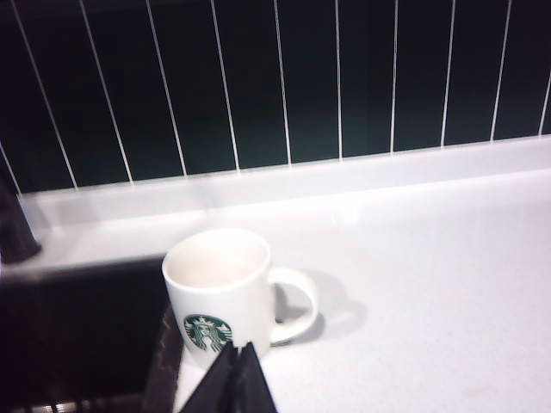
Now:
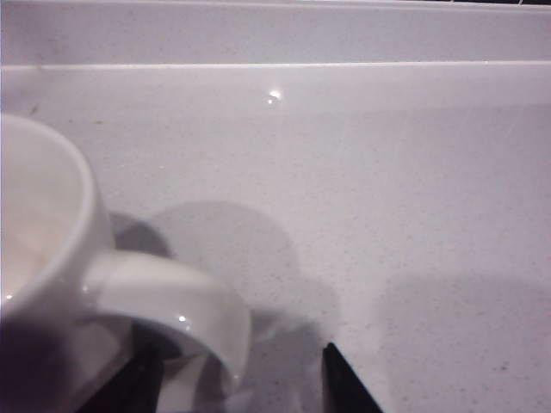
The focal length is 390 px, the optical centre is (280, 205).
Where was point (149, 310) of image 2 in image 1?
[285, 285]
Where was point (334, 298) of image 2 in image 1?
[362, 310]
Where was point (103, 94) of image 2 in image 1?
[239, 222]
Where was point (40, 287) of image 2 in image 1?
[260, 273]
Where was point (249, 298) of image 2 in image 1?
[320, 310]
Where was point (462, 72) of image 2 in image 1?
[458, 187]
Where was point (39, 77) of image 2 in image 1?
[206, 216]
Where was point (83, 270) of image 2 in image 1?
[267, 273]
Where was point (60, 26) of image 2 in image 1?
[217, 189]
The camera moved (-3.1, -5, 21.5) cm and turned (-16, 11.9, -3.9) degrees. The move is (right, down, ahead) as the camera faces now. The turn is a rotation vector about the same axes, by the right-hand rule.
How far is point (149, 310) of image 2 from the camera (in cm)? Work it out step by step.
In image 1: (285, 285)
Lens distortion: small
Corrected for the turn = (285, 285) rotated by (16, -11.9, 3.9) degrees = (201, 172)
Shift in y = 172 - 310 = -138 px
Pixels from centre = 172 - 205 = -33 px
Depth = (focal length · move down - pixels from centre · move ahead) / shift = (390 · (-5) - (-33) · 21.5) / (-138) = (-1950 - (-709.5)) / (-138) = -1240.5 / (-138) = 9.0 cm
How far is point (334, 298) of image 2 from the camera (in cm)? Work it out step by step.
In image 1: (362, 310)
Lens distortion: small
Corrected for the turn = (362, 310) rotated by (16, -11.9, 3.9) degrees = (275, 200)
Shift in y = 200 - 298 = -98 px
Pixels from centre = 200 - 205 = -5 px
Depth = (focal length · move down - pixels from centre · move ahead) / shift = (390 · (-5) - (-5) · 21.5) / (-98) = (-1950 - (-107.5)) / (-98) = -1842.5 / (-98) = 18.8 cm
